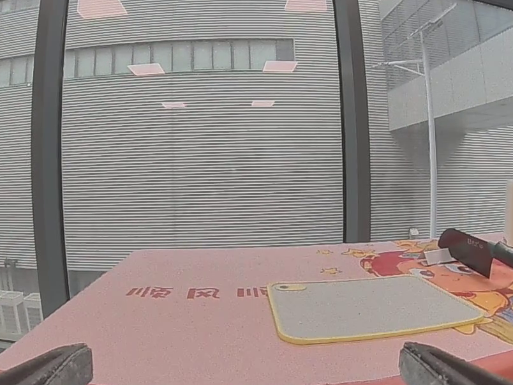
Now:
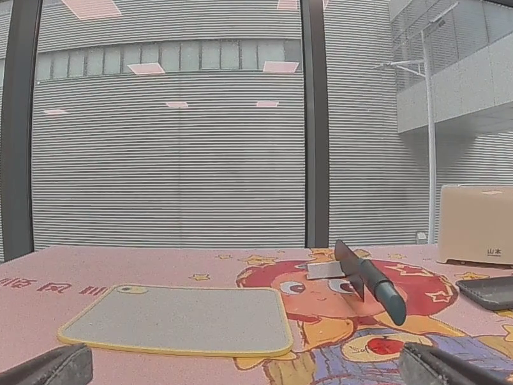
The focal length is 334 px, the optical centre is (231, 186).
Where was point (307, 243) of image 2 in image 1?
[344, 240]
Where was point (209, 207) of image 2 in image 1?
[247, 207]
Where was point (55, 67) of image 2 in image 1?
[80, 67]
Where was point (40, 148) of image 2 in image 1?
[65, 151]
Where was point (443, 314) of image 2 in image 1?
out of view
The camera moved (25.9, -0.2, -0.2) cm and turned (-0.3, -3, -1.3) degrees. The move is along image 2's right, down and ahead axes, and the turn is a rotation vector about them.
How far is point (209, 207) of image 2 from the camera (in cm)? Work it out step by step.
In image 1: (247, 207)
Lens distortion: small
With the camera's turn undone = (247, 207) rotated by (0.3, 3, 1.3) degrees = (264, 206)
Shift in x = 264 - 209 = 55 px
Pixels from centre = 264 - 231 = 33 px
Depth = (focal length * move right - pixels from centre * move ahead) / shift = (334 * 25.9 - 33 * (-0.2)) / 55 = (8650.6 - (-6.6)) / 55 = 8657.2 / 55 = 157.4 cm
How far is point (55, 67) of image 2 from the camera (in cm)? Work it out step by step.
In image 1: (80, 67)
Lens distortion: too large to triangulate
Estimated depth: about 158.8 cm
